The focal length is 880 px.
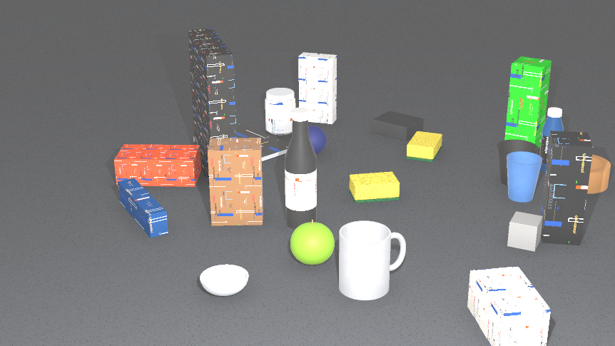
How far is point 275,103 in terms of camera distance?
2109 mm

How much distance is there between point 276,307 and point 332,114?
864 mm

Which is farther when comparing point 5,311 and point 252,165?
point 252,165

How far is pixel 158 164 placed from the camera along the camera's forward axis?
1.85 metres

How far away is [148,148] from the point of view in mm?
1904

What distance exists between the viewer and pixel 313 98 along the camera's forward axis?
219.8cm

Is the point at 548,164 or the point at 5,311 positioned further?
the point at 548,164

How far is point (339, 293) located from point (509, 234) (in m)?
0.35

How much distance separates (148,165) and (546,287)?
0.85 m

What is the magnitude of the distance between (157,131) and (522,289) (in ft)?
3.68

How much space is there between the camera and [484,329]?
1.34 metres

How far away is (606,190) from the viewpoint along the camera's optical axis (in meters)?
1.83

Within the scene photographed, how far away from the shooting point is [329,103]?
7.184 feet

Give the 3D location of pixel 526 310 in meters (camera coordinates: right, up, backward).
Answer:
(0.320, -0.202, -1.286)

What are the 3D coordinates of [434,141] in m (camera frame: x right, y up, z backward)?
(0.290, 0.071, -2.001)

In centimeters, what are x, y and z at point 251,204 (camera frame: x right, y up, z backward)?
(-10.7, -6.0, -167.8)

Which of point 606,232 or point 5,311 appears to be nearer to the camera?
point 5,311

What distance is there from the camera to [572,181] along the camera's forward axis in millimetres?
1567

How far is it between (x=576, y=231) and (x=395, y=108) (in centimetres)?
80.8

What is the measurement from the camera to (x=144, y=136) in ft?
7.02

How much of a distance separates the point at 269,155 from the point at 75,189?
0.43 metres
